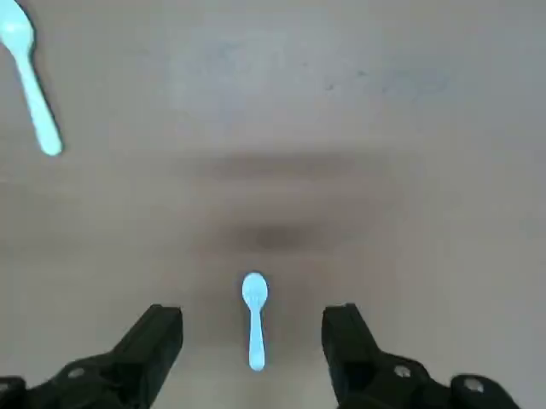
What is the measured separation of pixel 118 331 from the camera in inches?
17.42

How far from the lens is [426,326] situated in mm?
450

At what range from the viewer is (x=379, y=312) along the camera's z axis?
1.449 feet

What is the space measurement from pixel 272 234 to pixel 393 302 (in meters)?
0.19

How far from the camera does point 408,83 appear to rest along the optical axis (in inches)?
14.10

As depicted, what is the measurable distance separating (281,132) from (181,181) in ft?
0.42

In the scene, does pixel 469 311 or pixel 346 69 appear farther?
pixel 469 311

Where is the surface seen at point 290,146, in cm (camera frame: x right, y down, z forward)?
(1.7, -6.9, 37.6)

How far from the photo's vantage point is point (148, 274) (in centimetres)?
41.8

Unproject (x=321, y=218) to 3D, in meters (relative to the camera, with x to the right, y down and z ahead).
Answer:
(0.055, 0.013, 0.401)

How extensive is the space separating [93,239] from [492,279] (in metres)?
0.51

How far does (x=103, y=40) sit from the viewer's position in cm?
33.9

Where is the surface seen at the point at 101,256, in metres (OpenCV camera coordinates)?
(-0.216, 0.060, 0.409)

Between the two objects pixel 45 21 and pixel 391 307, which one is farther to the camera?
pixel 391 307

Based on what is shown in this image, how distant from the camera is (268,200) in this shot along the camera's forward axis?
393 millimetres

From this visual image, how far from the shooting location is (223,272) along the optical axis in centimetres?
41.9

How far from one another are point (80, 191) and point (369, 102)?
1.140ft

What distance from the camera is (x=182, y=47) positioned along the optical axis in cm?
34.3

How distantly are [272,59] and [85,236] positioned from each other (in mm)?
304

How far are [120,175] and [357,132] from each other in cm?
27.6

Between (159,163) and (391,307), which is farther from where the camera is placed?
(391,307)
